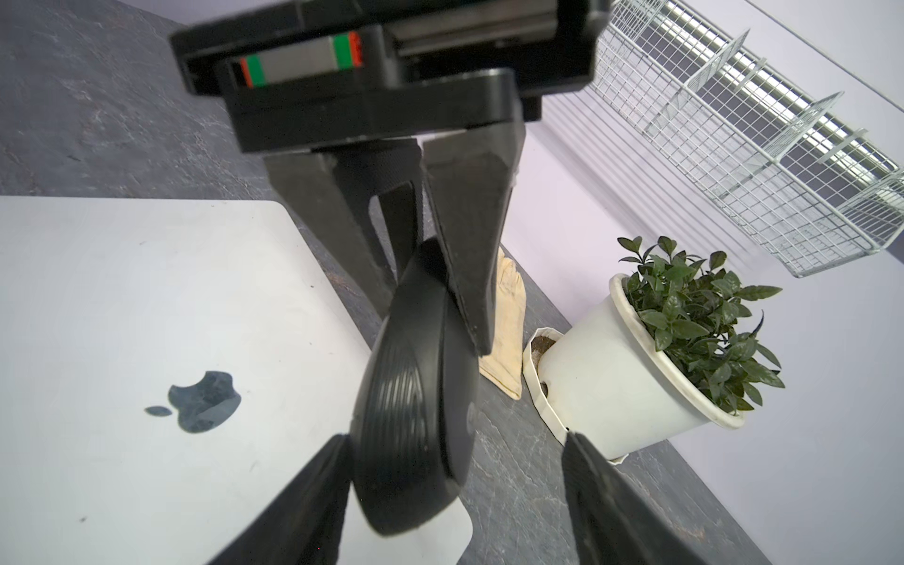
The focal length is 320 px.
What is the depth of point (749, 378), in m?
0.263
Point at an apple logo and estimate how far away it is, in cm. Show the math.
Pixel: (205, 403)
Edges: (198, 382), (216, 426)
Size in pixels = sqrt((216 - 198)^2 + (426 - 382)^2) = 48 px
Physical size ≈ 2.5 cm
Distance = focal length * physical size / size in pixels = 320 * 2.5 / 48 = 16.7 cm
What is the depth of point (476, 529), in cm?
23.0
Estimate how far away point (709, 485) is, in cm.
48.5
